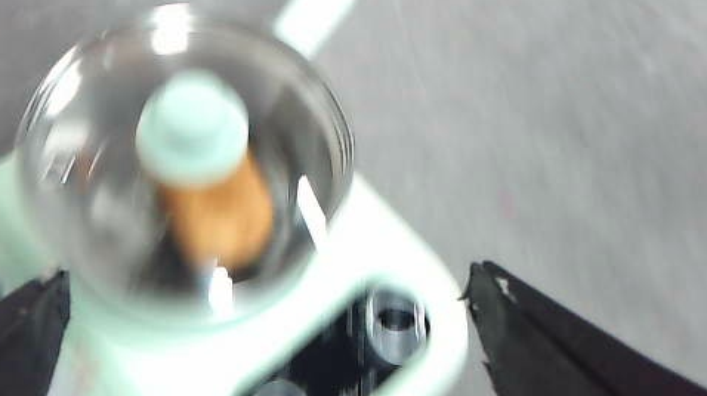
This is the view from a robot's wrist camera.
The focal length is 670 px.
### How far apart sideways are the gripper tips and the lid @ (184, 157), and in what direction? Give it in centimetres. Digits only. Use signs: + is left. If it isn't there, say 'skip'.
+3.9

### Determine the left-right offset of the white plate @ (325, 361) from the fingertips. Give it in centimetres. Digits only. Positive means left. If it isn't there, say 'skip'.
skip

